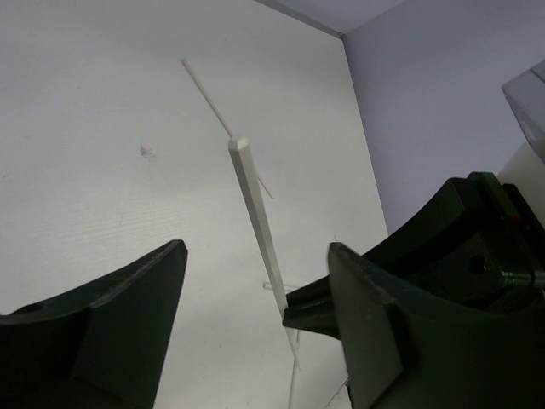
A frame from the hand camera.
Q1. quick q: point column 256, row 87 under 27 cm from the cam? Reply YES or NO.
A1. NO

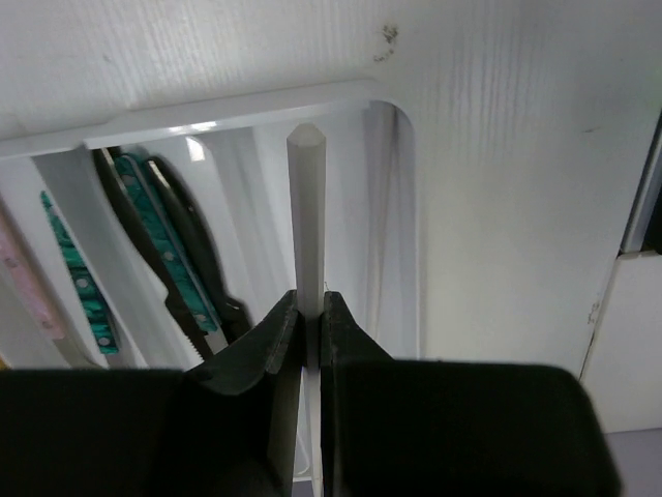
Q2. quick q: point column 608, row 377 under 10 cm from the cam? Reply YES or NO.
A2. NO

